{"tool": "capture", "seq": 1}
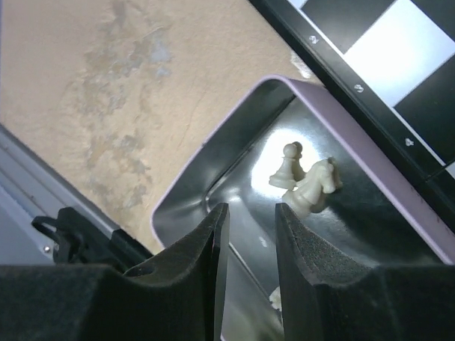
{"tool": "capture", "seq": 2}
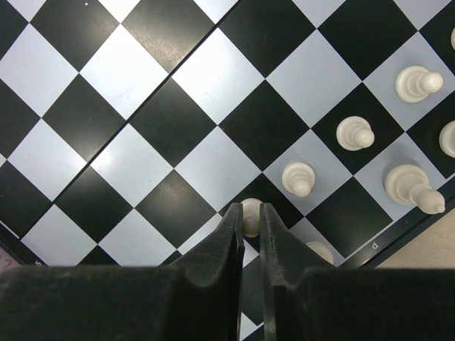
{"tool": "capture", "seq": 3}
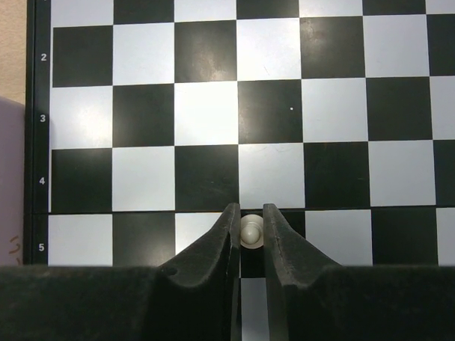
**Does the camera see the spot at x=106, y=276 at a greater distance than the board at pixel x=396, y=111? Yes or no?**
No

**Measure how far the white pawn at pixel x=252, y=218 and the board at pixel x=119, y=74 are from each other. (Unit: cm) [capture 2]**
About 9.4 cm

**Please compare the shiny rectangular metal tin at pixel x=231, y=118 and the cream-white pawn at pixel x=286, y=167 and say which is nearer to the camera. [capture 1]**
The shiny rectangular metal tin

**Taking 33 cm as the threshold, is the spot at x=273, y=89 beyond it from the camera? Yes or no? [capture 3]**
No

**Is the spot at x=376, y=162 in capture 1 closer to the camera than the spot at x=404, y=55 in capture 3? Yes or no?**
Yes

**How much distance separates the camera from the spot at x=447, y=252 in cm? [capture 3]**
About 14.5 cm

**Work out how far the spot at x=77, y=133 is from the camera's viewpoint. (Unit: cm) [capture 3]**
About 16.9 cm

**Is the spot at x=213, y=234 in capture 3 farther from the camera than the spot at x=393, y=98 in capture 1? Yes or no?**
No

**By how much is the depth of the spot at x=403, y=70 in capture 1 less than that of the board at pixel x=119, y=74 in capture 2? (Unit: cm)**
3.3 cm

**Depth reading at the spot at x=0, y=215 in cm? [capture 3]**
About 15.8 cm

